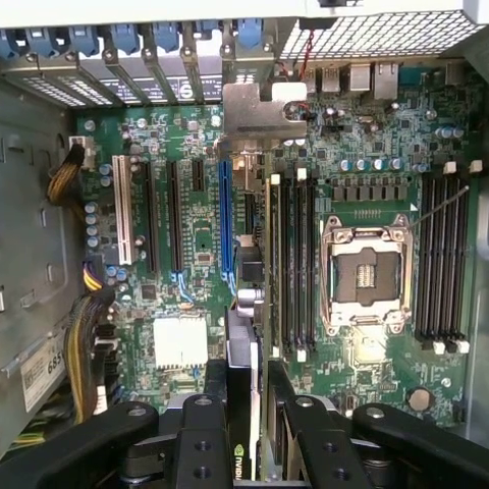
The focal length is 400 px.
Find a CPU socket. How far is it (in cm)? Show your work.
Location: (366, 262)
Edges: (365, 227), (368, 325)
Span in the image = sqrt((368 - 365)^2 + (325 - 227)^2) = 98 px
True span ≈ 8.3 cm
Depth = focal length * true span / span in the image = 400 * 8.3 / 98 = 33.9 cm
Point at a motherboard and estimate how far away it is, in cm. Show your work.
Location: (345, 199)
Edges: (87, 229), (472, 248)
Span in the image = sqrt((472 - 87)^2 + (248 - 229)^2) = 385 px
True span ≈ 31.6 cm
Depth = focal length * true span / span in the image = 400 * 31.6 / 385 = 32.8 cm
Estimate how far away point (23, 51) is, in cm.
20.1
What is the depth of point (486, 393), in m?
0.327
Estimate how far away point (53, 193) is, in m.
0.260
